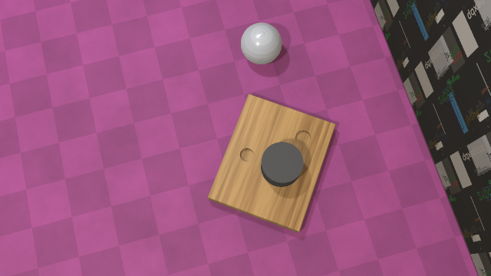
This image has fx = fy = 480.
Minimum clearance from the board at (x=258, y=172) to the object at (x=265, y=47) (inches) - 1.2in
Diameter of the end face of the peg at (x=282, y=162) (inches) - 1.5in
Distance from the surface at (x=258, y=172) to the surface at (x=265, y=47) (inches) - 4.7in
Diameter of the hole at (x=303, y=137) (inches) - 0.6in
